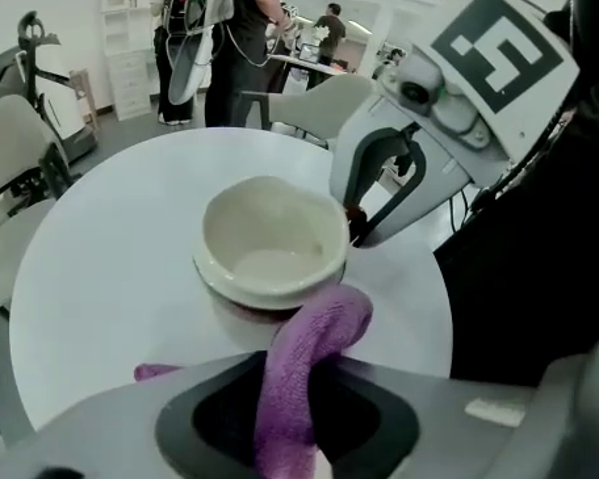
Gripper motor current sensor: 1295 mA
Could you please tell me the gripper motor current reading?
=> The gripper motor current reading is 1295 mA.
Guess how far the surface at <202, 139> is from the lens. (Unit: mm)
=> roughly 290 mm
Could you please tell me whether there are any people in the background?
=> Yes, there are.
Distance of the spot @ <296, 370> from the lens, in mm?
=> roughly 72 mm
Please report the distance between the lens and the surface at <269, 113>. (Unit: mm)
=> roughly 797 mm
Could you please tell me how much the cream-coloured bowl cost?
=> I'm sorry, but I can't tell the bowl's price from a photo.
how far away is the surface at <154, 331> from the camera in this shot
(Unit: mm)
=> roughly 119 mm
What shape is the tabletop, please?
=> It's round.
